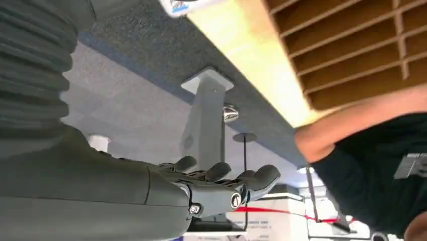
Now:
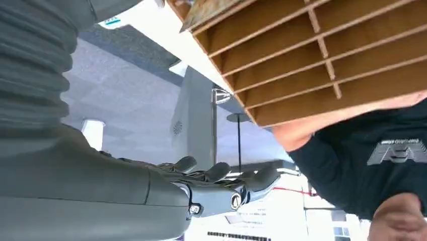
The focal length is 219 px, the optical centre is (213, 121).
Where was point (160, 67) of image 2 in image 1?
[173, 83]
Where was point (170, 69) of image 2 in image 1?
[182, 85]
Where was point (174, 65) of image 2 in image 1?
[187, 81]
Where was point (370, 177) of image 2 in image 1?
[398, 191]
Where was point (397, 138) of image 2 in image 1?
[422, 152]
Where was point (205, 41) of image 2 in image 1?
[275, 22]
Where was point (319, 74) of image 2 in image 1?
[387, 55]
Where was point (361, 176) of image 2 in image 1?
[388, 190]
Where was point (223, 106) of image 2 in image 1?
[230, 125]
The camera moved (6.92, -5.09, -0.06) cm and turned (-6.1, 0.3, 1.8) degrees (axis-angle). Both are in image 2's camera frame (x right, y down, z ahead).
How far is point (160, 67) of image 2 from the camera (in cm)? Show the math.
Match in image 1: (173, 83)
Lens distortion: small
With the camera's turn undone = (173, 83) rotated by (6.1, -0.3, -1.8) degrees = (169, 60)
Shift in x = 169 − 160 = 9 px, too small to triangulate
Depth by eye ≈ 178.8 cm
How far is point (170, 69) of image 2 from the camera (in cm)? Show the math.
Match in image 1: (182, 85)
Lens distortion: small
With the camera's turn undone = (182, 85) rotated by (6.1, -0.3, -1.8) degrees = (179, 62)
Shift in x = 179 − 170 = 9 px, too small to triangulate
Depth by eye ≈ 173.9 cm
